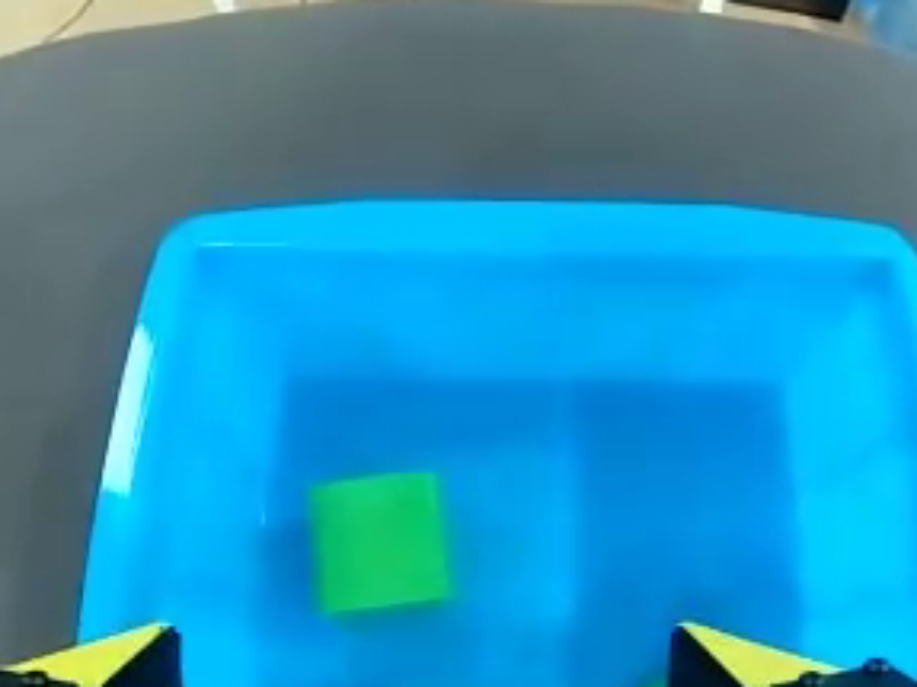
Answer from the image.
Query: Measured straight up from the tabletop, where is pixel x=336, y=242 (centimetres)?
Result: 7.0 cm
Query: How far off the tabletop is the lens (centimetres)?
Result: 18.1 cm
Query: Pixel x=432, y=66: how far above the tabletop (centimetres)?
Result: 0.0 cm
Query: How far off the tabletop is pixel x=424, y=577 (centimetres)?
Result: 3.3 cm
